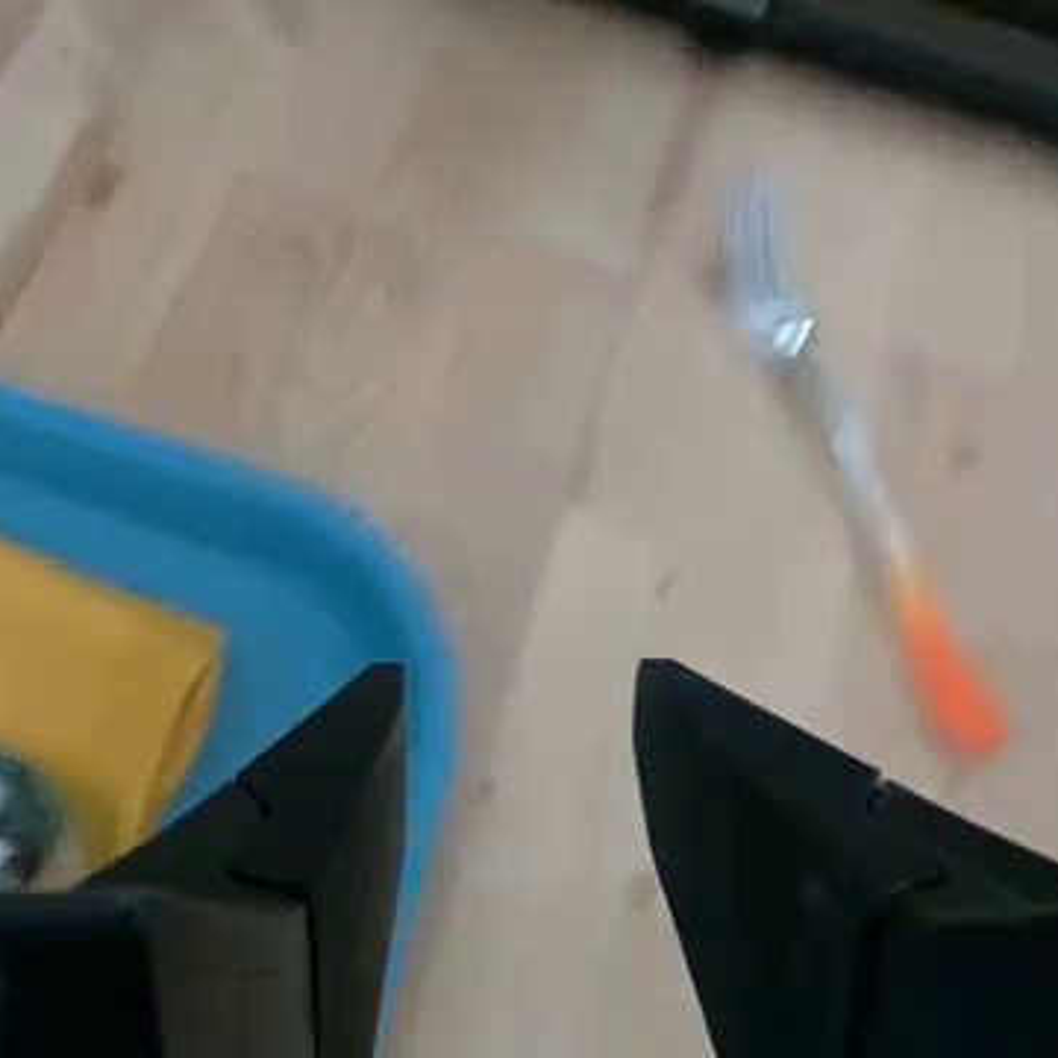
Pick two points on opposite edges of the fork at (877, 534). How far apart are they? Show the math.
Actual size ≈ 20.9 cm
Edge pixels: (724, 195), (979, 760)
Size in pixels = sqrt((979 - 724)^2 + (760 - 195)^2) = 620 px
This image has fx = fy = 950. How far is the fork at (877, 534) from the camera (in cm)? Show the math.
Distance from the camera = focal length * actual size / size in pixels = 950 * 20.9 / 620 = 32.0 cm
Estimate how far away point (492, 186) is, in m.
0.337
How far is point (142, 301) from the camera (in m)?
0.309
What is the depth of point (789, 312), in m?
0.330
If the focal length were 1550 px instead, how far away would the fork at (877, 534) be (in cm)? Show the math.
Distance from the camera = focal length * actual size / size in pixels = 1550 * 20.9 / 620 = 52.2 cm
